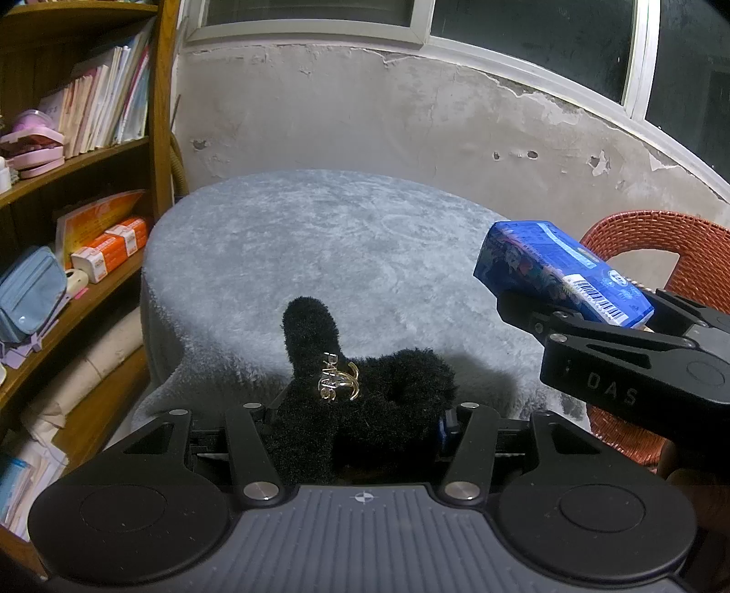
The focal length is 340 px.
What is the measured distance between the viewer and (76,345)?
0.67 m

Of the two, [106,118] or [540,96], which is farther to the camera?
[540,96]

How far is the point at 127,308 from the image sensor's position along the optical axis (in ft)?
2.68

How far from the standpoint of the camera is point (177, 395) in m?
0.23

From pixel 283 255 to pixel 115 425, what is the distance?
729mm

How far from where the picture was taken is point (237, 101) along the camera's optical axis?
921 millimetres

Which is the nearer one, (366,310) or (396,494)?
(396,494)

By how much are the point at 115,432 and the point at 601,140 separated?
1661 millimetres

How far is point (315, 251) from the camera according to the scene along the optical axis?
0.36m

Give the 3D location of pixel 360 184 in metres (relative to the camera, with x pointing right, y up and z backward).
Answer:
(-0.006, 0.237, -0.607)

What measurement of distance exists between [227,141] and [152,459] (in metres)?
1.20

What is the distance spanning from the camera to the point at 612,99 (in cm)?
76.0

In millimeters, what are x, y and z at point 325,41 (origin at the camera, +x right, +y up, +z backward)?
(-114, 821, -789)

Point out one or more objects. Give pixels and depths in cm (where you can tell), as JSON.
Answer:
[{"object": "black fuzzy hair tie", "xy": [361, 392]}, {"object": "round grey counter", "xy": [320, 256], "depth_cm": 35.8}, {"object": "pack", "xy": [557, 278], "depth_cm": 14.2}]

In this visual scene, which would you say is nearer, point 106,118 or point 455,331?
point 455,331

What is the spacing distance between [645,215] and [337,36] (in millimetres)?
969

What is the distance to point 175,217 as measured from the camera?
1.249 ft

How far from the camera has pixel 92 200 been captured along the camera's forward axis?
62.1 cm
